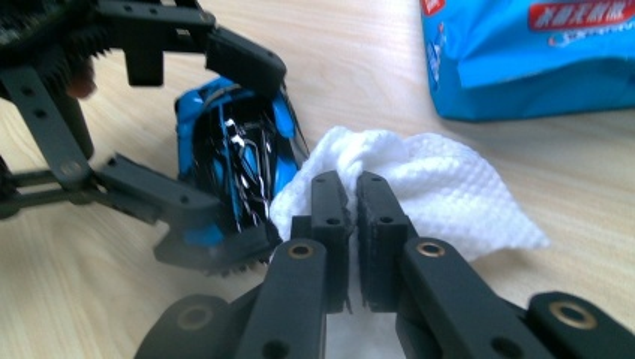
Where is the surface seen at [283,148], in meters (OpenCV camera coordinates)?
(-0.015, -0.013, 0.143)

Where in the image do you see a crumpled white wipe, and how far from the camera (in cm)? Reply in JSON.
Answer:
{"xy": [441, 195], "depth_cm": 10.1}

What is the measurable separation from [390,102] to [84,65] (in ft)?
0.49

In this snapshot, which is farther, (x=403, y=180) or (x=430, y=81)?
(x=430, y=81)

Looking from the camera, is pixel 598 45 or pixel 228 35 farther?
pixel 228 35

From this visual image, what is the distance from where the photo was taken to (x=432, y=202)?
9.9 cm

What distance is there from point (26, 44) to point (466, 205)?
16.1 centimetres

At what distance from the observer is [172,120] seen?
0.23m

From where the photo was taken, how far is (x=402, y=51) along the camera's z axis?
20.8cm

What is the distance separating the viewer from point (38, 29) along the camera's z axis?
11.8 centimetres

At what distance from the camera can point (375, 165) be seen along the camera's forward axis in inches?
4.05

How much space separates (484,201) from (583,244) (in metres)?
0.05

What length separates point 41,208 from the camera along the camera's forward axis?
208 millimetres

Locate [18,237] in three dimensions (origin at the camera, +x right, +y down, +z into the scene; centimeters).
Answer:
(-18.2, 3.6, 19.8)

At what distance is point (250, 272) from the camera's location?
143mm

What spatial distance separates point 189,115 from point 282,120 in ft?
0.19

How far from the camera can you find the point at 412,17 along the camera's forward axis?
0.745 feet
